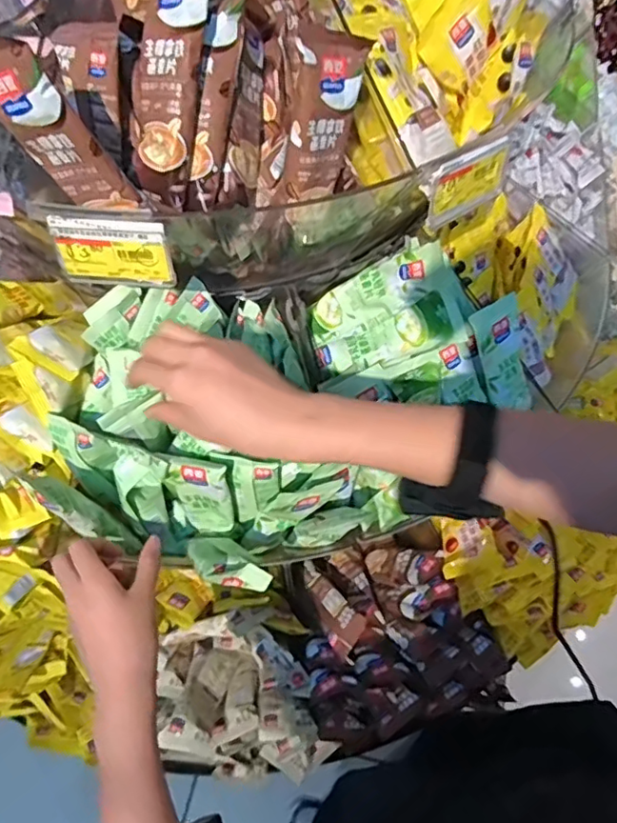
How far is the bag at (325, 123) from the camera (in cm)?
41.6
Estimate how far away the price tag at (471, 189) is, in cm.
43.6
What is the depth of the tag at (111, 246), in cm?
39.5
